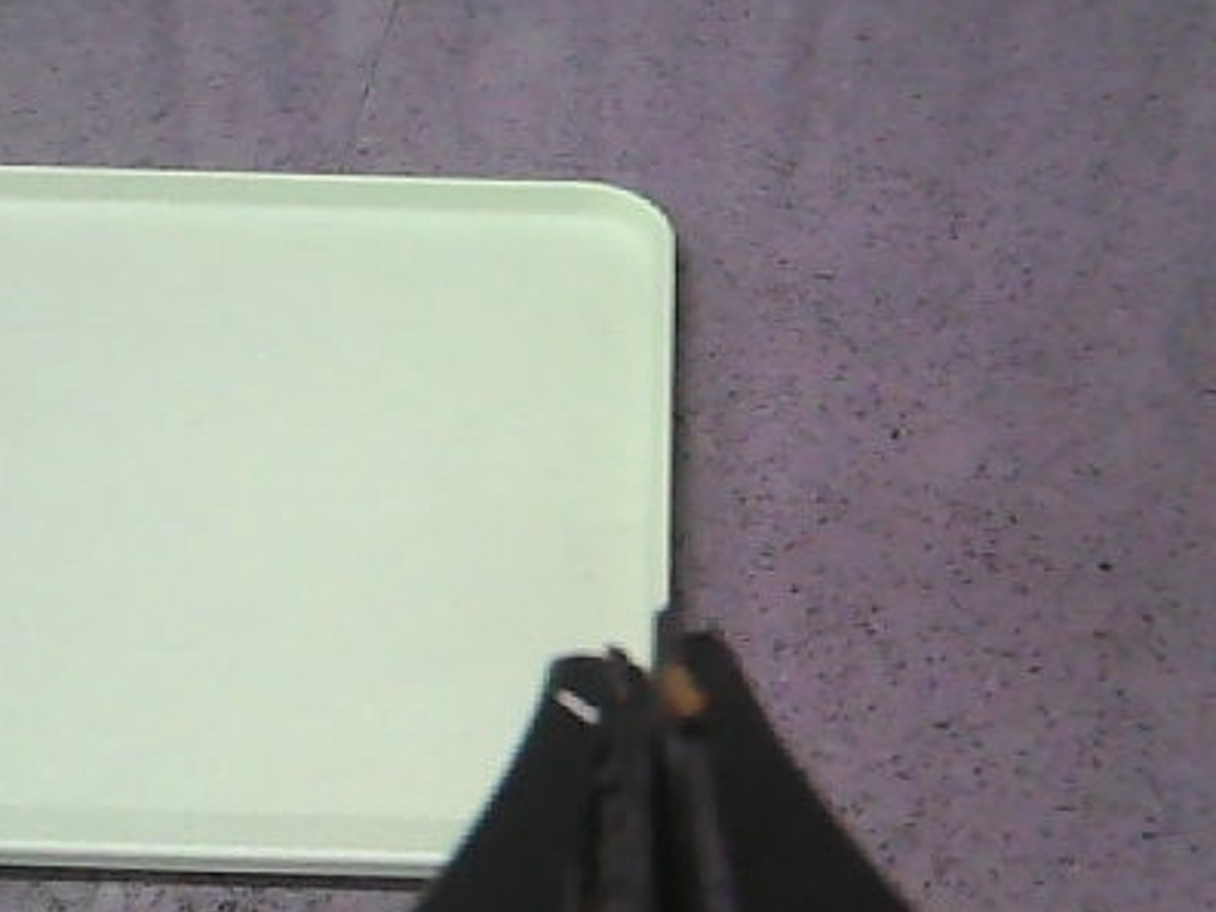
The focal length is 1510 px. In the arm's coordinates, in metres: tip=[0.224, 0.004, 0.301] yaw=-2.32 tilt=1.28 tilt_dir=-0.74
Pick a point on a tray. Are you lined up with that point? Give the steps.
Tray: pixel (112, 517)
Going straight down, the gripper lands: below the picture
Offset right in the picture: about -0.144 m
Offset up in the picture: about 0.221 m
Picture right, in the arm's axes = (cos(yaw), sin(yaw)) = (cos(-2.32), sin(-2.32)) = (-0.681, -0.732)
Picture up, in the arm's axes = (-sin(yaw), cos(yaw)) = (0.732, -0.681)
Move = offset right * picture right + offset up * picture up = -0.144 * (-0.681, -0.732) + 0.221 * (0.732, -0.681) = (0.260, -0.045) m
Target = tip + move = (0.224, 0.004) + (0.260, -0.045) = (0.484, -0.041) m
Length of the move = sqrt(0.260^2 + (-0.045)^2) = 0.264 m
Lined up (within 0.02 m)? 0.264 >= 0.02, so no
